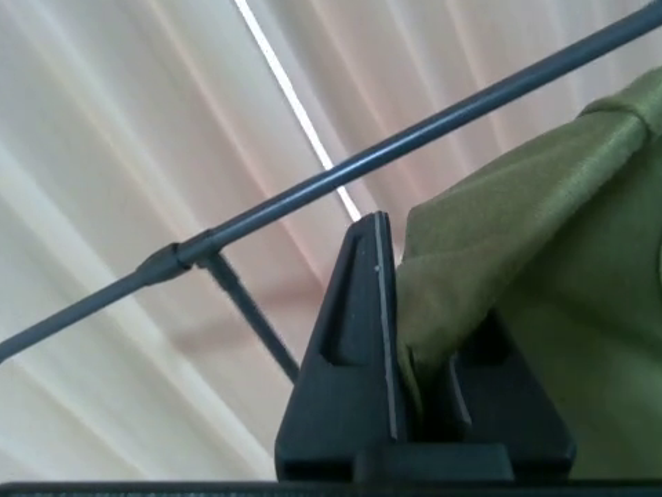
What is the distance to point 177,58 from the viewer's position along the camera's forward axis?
22.17 inches

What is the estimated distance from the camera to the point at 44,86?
0.573 meters

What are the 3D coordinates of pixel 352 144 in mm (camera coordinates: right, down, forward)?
(30, -146, 626)

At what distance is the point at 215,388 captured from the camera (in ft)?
2.567

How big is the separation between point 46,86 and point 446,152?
0.524 metres

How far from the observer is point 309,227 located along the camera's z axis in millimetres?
654

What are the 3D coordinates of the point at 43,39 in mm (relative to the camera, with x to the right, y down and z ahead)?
(-345, -251, 560)

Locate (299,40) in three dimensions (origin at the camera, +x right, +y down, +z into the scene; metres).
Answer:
(-0.039, -0.262, 0.569)

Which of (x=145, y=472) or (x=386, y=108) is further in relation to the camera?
(x=145, y=472)

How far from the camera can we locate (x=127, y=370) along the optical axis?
757mm

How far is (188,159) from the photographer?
0.625 m

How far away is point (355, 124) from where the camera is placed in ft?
2.027

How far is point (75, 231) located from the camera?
2.141 ft

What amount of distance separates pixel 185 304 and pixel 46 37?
0.383 metres

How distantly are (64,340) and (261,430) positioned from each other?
1.186ft

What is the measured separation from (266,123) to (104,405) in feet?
1.856

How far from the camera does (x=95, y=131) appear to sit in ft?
1.958

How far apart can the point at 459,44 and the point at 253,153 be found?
1.004 feet

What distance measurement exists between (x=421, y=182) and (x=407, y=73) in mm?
158
